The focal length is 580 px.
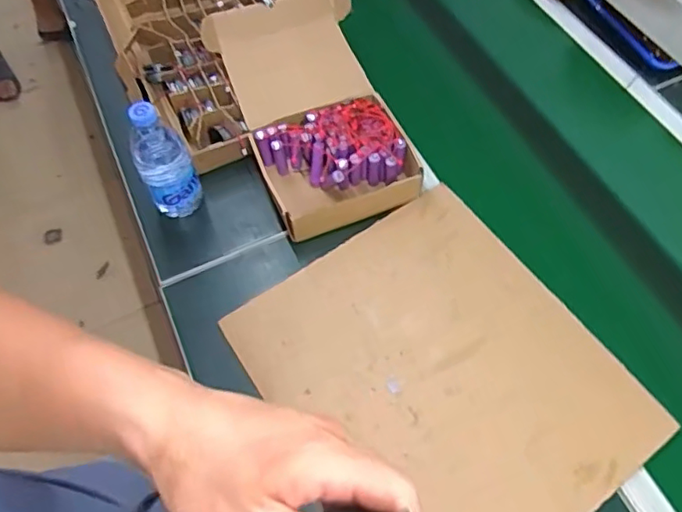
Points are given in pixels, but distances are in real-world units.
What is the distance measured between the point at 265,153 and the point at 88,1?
1.661ft

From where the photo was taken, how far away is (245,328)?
2.599ft

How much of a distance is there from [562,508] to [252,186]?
599 millimetres

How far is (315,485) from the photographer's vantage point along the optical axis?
10.95 inches

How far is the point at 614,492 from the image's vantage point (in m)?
0.68

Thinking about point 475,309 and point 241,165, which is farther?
point 241,165

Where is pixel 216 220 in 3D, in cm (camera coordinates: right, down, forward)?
(-18.6, -5.5, 89.3)

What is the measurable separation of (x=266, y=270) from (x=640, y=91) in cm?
75.1

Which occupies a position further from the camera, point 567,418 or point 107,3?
point 107,3

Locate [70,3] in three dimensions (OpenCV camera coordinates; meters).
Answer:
(-0.518, -0.488, 1.129)

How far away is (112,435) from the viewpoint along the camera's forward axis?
0.29 meters

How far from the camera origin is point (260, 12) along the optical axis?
95.4 centimetres

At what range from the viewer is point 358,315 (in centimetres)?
79.6

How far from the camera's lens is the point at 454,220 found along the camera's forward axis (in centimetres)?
87.2

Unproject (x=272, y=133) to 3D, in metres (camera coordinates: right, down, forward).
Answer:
(-0.101, -0.185, 0.871)

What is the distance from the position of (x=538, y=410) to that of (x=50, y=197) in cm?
173.4

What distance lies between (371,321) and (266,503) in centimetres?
52.8

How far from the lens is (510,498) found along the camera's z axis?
0.68 metres

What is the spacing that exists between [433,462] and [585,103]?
105.5 cm

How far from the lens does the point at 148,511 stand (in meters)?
0.48

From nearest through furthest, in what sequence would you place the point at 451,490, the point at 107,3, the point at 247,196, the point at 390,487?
the point at 390,487
the point at 451,490
the point at 247,196
the point at 107,3

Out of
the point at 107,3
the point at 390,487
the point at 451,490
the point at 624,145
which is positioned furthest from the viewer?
the point at 624,145

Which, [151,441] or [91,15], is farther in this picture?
[91,15]
